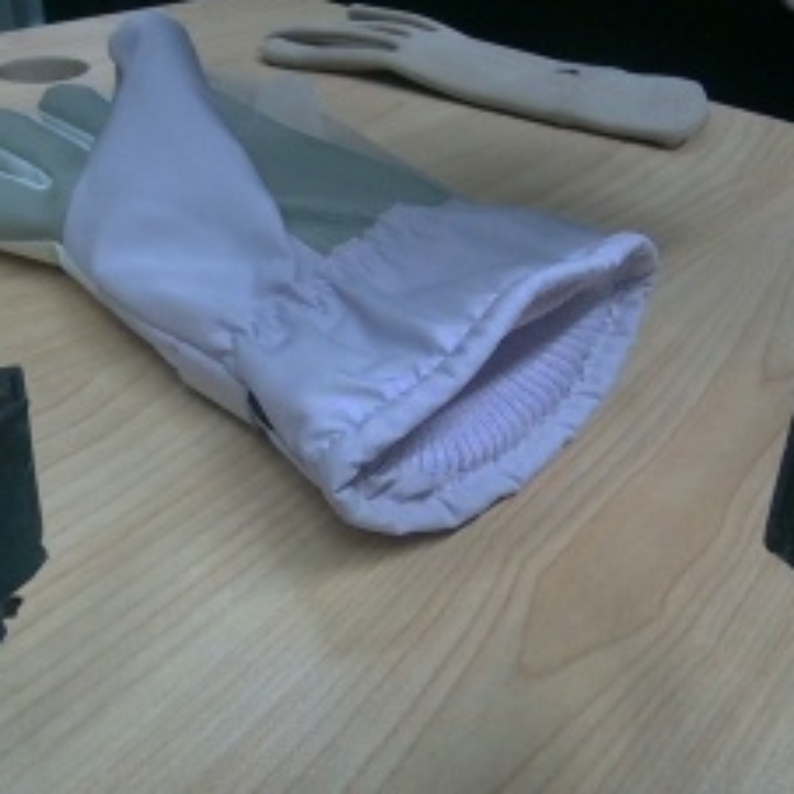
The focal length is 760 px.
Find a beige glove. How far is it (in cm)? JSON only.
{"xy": [645, 106], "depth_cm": 37.4}
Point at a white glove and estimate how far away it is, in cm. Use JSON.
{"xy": [417, 344], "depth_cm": 16.2}
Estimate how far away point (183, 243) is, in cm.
20.0
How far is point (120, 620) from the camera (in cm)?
14.6
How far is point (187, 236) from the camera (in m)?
0.200
